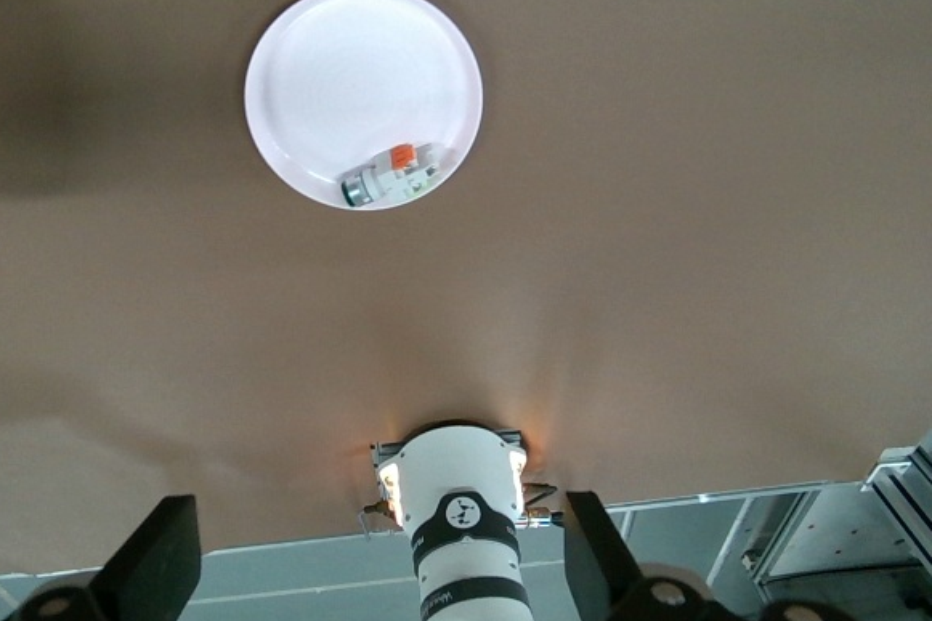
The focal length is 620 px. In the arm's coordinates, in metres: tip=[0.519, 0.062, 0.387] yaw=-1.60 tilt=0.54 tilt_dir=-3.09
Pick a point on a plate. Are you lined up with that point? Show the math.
Plate: at (363, 69)
Going straight down, the gripper lands at: (373, 46)
Offset right in the picture: about -0.008 m
Offset up in the picture: about -0.018 m
Picture right, in the arm's axes = (cos(yaw), sin(yaw)) = (cos(-1.60), sin(-1.60)) = (-0.029, -1.000)
Picture up, in the arm's axes = (-sin(yaw), cos(yaw)) = (1.000, -0.029)
Move = offset right * picture right + offset up * picture up = -0.008 * (-0.029, -1.000) + (-0.018) * (1.000, -0.029) = (-0.018, 0.009) m
New position = tip + move = (0.519, 0.062) + (-0.018, 0.009) = (0.501, 0.071) m
Distance to move = sqrt((-0.018)^2 + 0.009^2) = 0.02012 m
Lined up (within 0.02 m)? 0.02012 >= 0.02, so no
